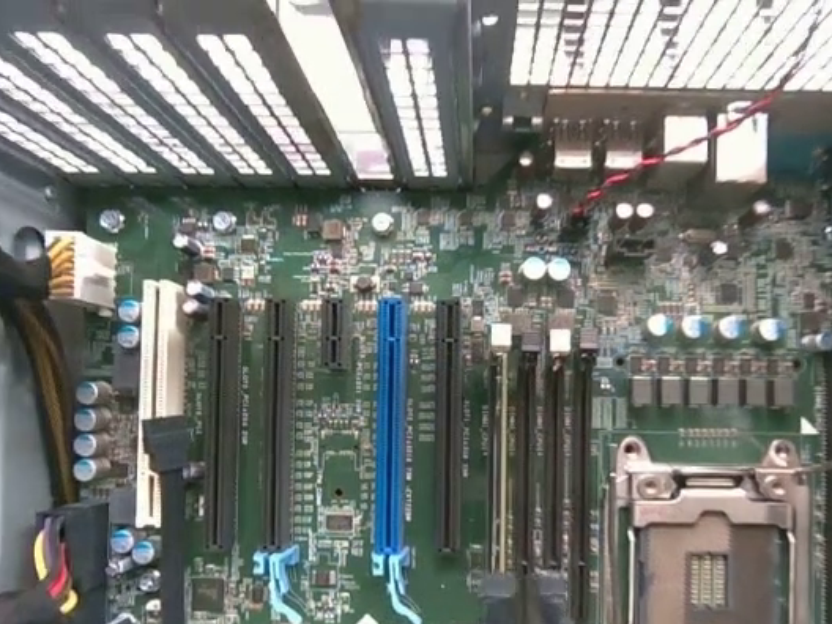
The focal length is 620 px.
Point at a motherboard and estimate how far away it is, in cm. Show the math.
Position in the image: (438, 393)
Edge pixels: (79, 467), (823, 453)
Span in pixels = √((823 − 79)² + (467 − 453)²) = 744 px
True span ≈ 27.1 cm
Depth = focal length × true span ÷ span in pixels = 620 × 27.1 ÷ 744 = 22.6 cm
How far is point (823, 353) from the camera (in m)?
0.232
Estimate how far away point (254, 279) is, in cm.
23.0
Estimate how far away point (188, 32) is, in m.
0.134
